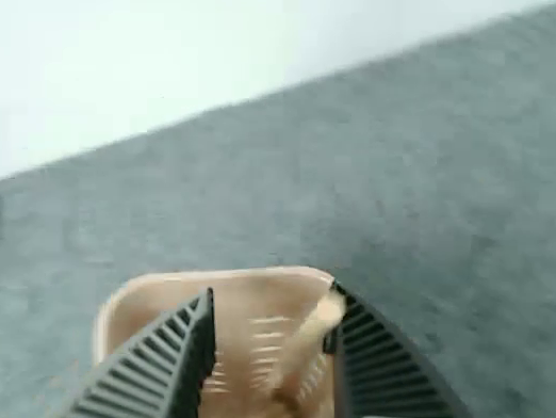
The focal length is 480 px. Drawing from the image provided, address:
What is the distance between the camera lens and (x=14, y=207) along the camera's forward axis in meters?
0.379

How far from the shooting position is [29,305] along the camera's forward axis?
33.2cm

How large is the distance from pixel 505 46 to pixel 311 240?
195 millimetres

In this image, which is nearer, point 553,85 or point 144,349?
point 144,349

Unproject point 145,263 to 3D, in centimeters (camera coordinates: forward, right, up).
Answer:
(32.8, -9.1, -3.8)

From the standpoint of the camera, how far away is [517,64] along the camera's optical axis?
0.336m

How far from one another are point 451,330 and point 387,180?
0.102 meters

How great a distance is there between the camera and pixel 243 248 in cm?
31.7

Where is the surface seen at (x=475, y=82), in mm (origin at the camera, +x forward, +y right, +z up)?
(337, 135, 86)

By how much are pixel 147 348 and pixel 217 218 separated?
0.772 feet

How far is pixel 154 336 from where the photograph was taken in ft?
0.337

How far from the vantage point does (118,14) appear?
32.5 centimetres

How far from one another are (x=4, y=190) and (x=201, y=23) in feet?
0.693

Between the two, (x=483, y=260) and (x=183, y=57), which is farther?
(x=183, y=57)

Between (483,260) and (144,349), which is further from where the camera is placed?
(483,260)

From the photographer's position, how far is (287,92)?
375 mm

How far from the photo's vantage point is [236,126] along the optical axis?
0.369 meters
